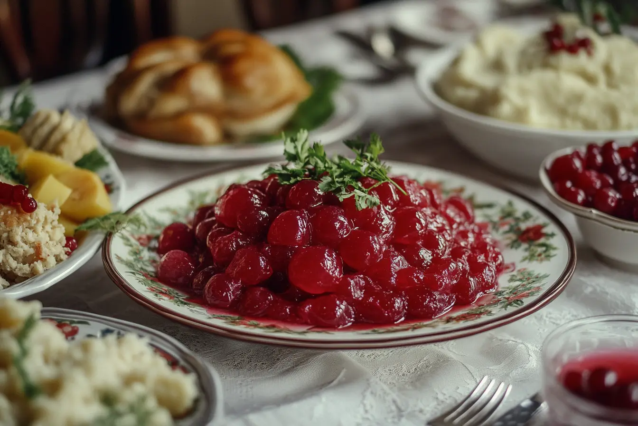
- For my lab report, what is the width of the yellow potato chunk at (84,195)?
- I'd put it at 1.2 in.
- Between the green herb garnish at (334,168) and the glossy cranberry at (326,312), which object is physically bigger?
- Going with the green herb garnish.
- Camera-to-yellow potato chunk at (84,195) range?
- Close to 23.2 in.
